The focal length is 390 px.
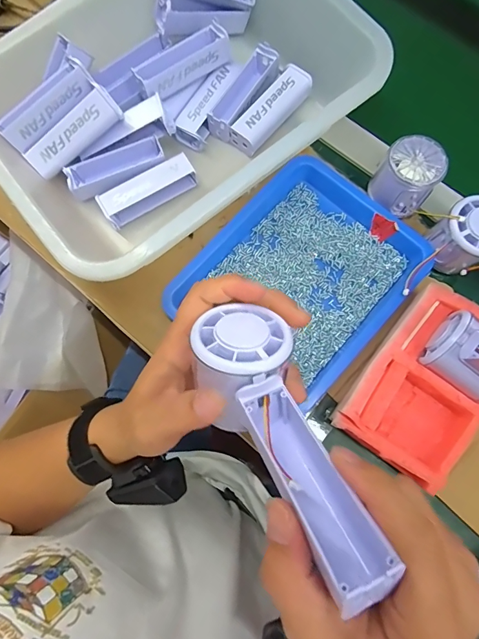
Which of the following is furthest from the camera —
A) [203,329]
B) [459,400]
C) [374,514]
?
[459,400]

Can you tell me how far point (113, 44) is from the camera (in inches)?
16.14

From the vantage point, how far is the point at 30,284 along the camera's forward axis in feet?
2.220

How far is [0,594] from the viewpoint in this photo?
0.215 metres

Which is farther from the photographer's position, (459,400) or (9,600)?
(459,400)

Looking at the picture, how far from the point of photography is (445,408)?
336 mm

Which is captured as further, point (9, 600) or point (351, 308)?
point (351, 308)

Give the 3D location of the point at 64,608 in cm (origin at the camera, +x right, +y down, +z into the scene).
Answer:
(-10.1, 16.6, 22.2)

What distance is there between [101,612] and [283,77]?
484 millimetres

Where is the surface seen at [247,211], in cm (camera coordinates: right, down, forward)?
(0.8, -10.7, 38.3)

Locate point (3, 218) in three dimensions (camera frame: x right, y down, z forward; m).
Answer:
(-0.250, -0.107, 0.409)

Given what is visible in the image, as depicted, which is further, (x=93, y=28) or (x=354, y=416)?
(x=93, y=28)

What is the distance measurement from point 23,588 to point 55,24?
45.7cm

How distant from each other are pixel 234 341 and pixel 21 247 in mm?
610

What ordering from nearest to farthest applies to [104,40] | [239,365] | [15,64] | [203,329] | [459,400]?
[239,365] → [203,329] → [459,400] → [15,64] → [104,40]

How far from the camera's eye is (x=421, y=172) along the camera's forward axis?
35.4 centimetres

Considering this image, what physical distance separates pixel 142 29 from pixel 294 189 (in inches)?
9.57

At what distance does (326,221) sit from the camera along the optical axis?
1.303 feet

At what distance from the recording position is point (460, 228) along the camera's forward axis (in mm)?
336

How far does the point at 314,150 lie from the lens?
1.388ft

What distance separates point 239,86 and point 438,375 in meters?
0.365

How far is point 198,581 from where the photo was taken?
0.305 metres

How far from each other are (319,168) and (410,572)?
1.176 feet
